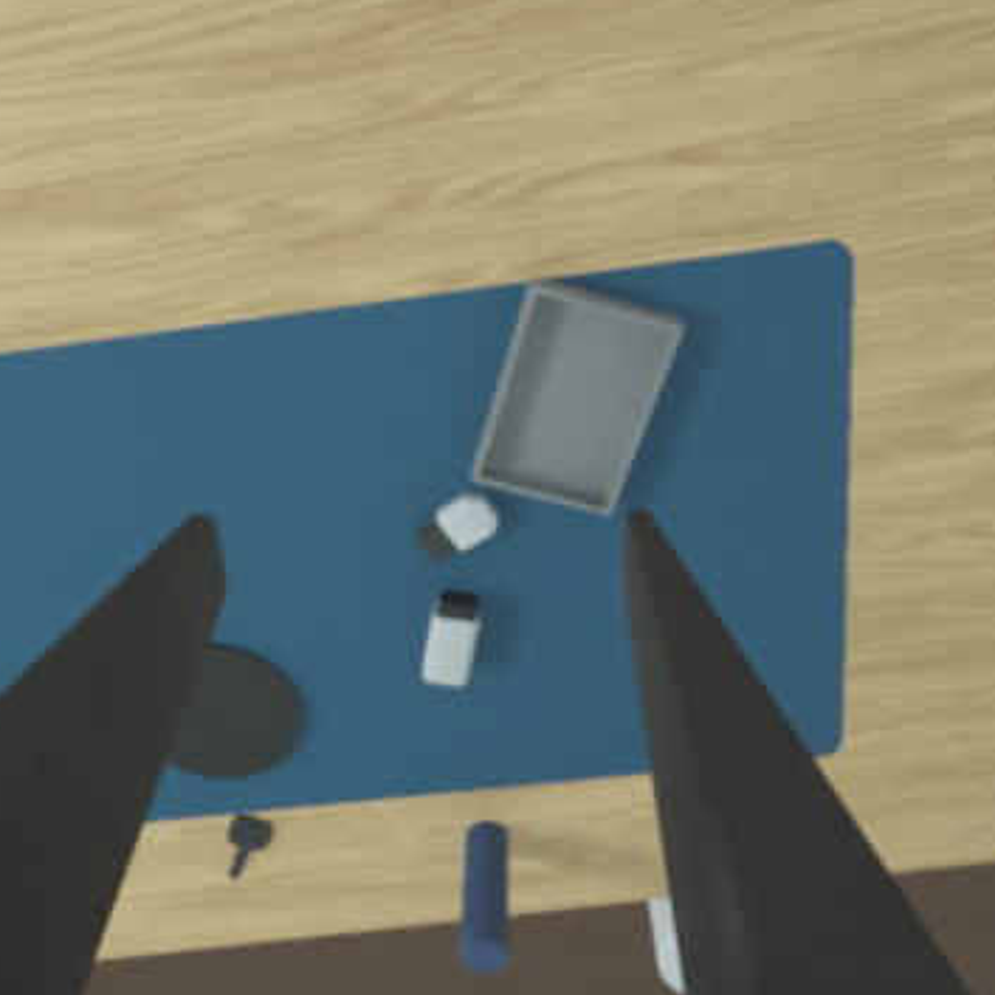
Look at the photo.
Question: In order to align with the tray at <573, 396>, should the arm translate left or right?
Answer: I'm going with right.

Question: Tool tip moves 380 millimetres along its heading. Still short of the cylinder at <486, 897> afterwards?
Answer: No

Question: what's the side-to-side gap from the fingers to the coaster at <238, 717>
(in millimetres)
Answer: That's 135 millimetres left.

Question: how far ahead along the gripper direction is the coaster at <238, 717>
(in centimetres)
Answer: Approximately 25.2 centimetres.

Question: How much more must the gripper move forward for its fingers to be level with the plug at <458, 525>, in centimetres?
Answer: Close to 24.7 centimetres.

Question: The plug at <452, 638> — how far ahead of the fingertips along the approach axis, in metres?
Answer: 0.240 metres.

